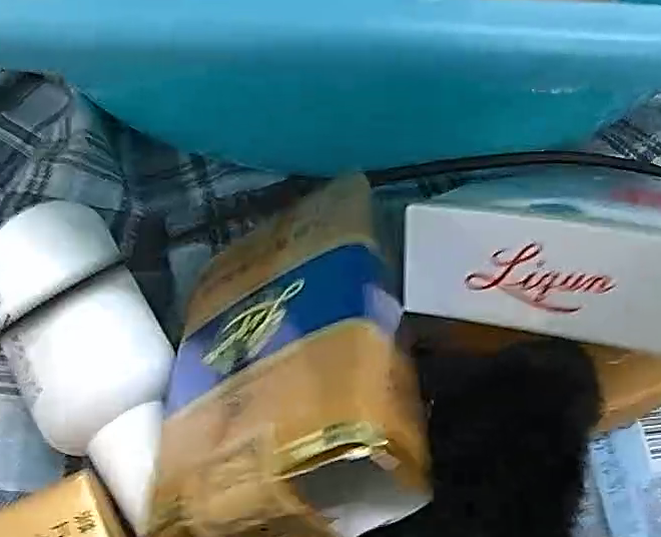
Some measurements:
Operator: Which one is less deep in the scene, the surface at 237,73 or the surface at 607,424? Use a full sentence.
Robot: Comparing the surface at 237,73 and the surface at 607,424, the smaller distance from the camera belongs to the surface at 237,73.
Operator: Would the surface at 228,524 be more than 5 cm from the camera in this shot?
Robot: Yes
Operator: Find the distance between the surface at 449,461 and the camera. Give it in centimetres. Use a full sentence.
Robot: In camera coordinates, the surface at 449,461 has a depth of 10.2 cm.
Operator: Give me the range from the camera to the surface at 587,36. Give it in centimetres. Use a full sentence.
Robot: The z-distance from the camera to the surface at 587,36 is 9.6 cm.
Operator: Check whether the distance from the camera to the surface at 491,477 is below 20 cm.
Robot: Yes
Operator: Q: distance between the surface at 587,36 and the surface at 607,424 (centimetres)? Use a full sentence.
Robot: The surface at 587,36 and the surface at 607,424 sit about 8.4 cm from each other.
